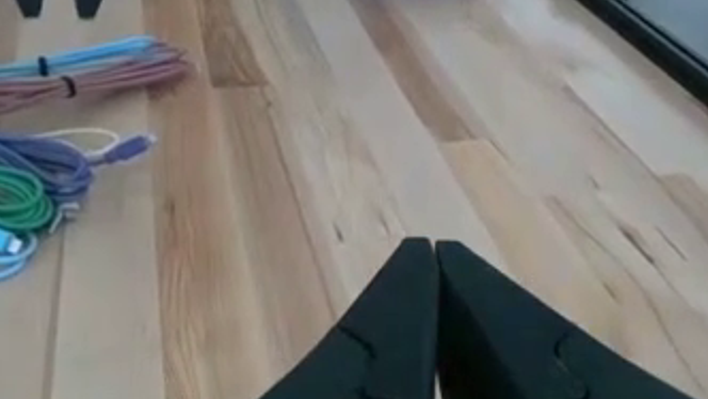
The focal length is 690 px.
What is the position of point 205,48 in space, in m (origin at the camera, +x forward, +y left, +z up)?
(0.516, 0.111, 0.114)

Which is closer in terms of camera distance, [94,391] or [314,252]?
[94,391]

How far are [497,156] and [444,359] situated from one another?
1.186 ft

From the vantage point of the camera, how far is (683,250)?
0.382 meters

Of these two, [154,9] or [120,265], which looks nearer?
[120,265]

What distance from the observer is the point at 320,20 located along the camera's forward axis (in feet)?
1.865

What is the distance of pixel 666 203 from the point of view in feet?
1.356

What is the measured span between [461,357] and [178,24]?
0.505m

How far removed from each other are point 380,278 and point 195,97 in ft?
1.297

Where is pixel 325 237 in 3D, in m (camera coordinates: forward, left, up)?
(0.368, 0.015, -0.020)

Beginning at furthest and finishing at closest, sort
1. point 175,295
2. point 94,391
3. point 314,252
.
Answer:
point 314,252 → point 175,295 → point 94,391

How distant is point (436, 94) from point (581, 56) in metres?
0.149

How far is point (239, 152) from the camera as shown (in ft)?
1.370

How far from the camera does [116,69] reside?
17.81 inches

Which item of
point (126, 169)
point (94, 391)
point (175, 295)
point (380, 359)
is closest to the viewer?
point (380, 359)

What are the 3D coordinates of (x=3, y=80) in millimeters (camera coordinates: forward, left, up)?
(423, 215, 73)

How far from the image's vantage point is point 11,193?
351mm

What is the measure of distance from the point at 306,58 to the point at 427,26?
0.122m

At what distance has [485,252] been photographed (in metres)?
0.369

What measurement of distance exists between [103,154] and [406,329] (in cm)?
34.6

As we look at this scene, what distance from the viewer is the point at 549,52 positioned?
558mm

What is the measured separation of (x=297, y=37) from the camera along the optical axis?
54.1 cm

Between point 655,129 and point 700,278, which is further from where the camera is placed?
point 655,129
